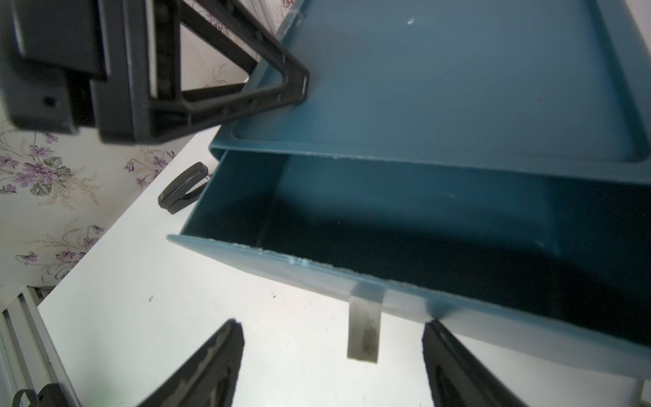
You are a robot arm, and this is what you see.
Operator: How far should the hand move laterally to line up with the black stapler?
a. right 24.9 cm
b. left 24.9 cm
Robot: b
Operator: After a 10 cm push forward along its pointing axis, is the end effector still shy of the black stapler?
a. No
b. Yes
Robot: b
